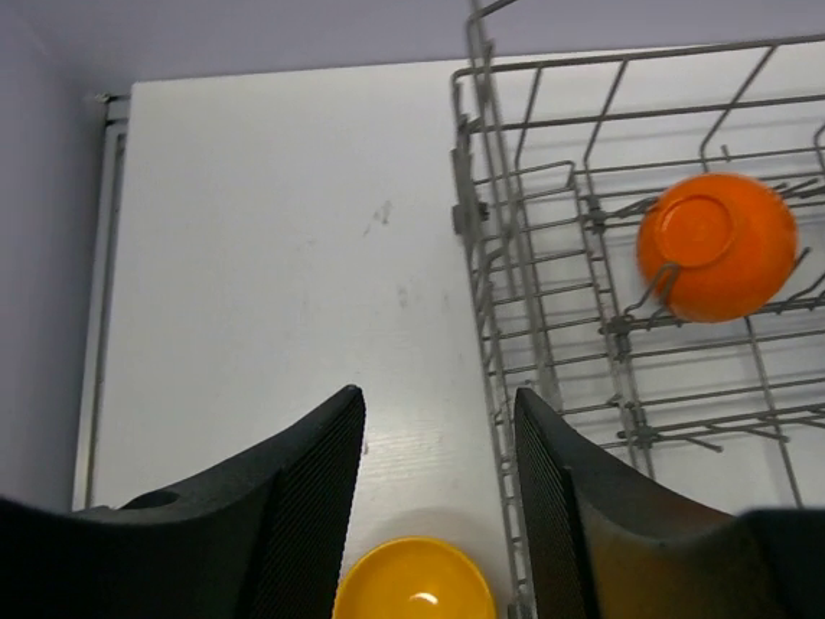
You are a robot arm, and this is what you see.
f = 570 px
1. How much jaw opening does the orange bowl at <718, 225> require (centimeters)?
10.7
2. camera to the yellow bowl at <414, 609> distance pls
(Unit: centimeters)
41.0
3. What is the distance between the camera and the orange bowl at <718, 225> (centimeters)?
38.9
